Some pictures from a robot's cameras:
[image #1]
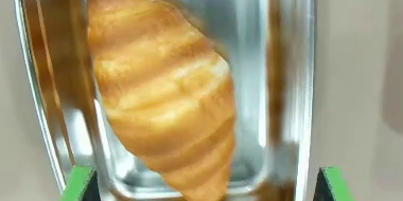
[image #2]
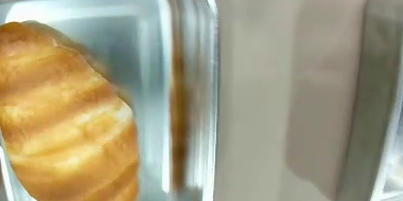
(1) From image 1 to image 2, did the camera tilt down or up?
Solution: up
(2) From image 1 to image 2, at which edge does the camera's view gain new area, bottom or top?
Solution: top
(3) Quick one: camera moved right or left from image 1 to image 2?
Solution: right
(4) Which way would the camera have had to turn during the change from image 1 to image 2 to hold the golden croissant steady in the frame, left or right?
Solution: left
